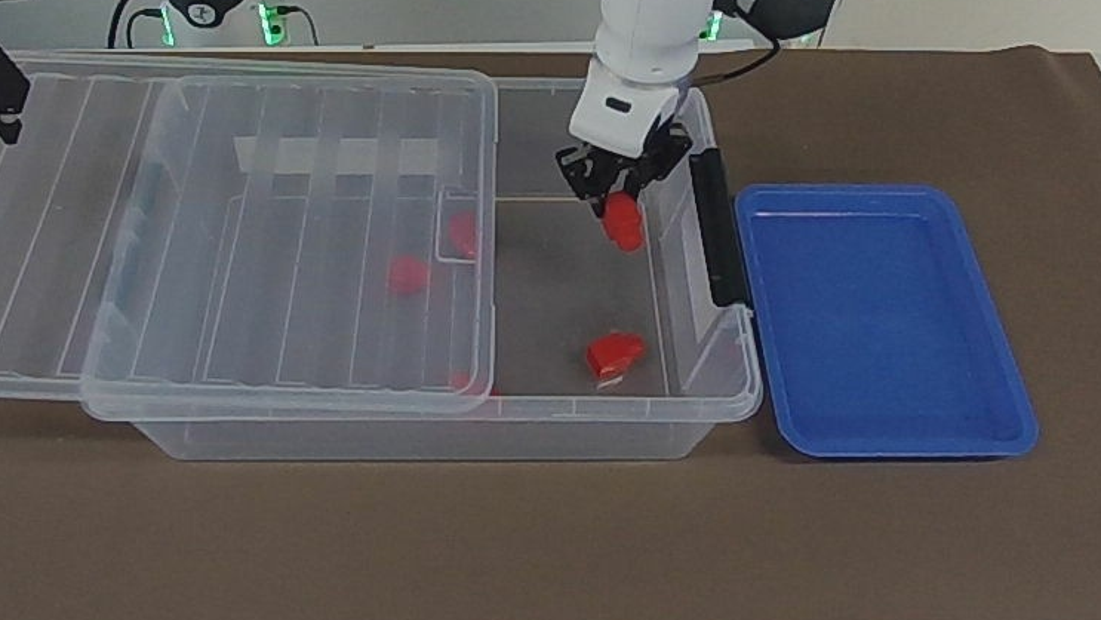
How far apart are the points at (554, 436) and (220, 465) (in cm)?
33.5
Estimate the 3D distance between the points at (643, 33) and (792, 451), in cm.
46.8
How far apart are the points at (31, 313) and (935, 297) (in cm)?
93.0
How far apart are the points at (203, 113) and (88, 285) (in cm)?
22.2
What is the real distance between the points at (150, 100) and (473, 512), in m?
0.531
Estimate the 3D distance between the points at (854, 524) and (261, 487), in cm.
57.7
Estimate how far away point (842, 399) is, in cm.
94.9
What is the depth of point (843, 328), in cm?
99.8
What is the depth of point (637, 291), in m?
1.029
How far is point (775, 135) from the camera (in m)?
1.165
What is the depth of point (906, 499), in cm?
89.5
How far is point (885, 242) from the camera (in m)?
1.068
